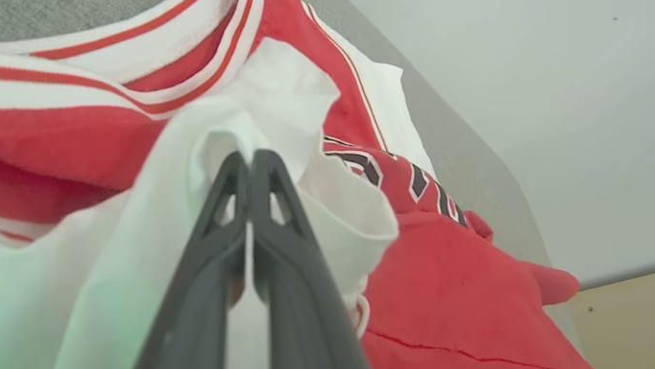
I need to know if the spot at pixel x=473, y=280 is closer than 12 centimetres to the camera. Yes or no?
no
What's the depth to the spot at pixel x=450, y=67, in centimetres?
It's roughly 73.7 centimetres from the lens.
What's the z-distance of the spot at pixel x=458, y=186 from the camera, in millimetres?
The depth is 438 millimetres.
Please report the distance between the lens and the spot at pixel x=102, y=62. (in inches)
Estimated at 5.8 inches.
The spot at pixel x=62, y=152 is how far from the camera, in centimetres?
Approximately 10.7 centimetres.
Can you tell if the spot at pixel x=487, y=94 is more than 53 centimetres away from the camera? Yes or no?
yes
